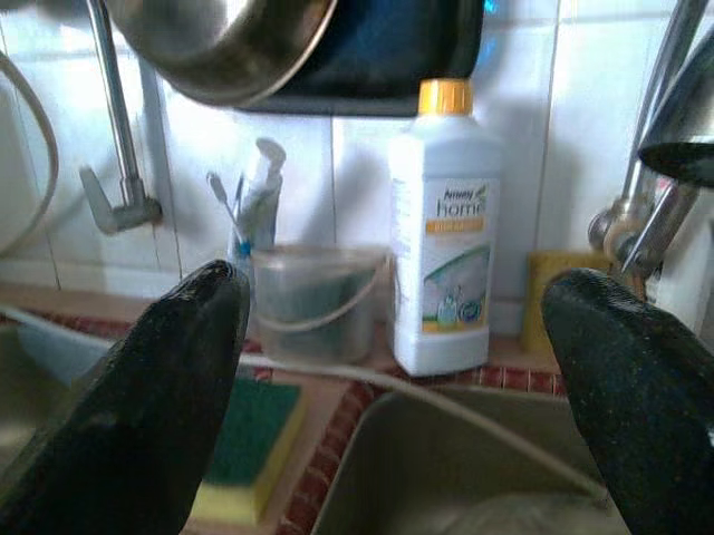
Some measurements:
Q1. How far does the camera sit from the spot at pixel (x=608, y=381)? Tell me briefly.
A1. In this image, the depth of the spot at pixel (x=608, y=381) is roughly 74 mm.

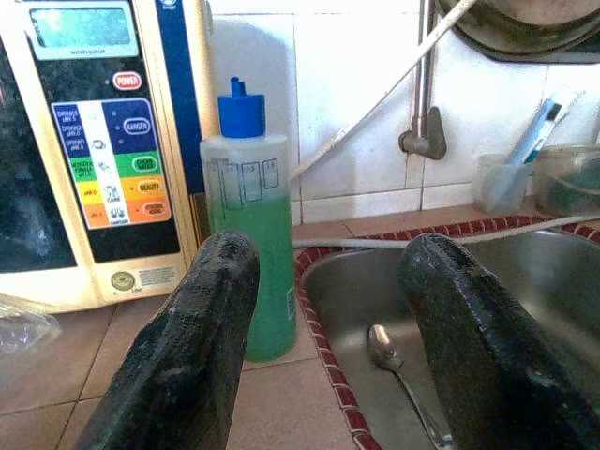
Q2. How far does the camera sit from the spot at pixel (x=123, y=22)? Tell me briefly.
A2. In this image, the depth of the spot at pixel (x=123, y=22) is roughly 256 mm.

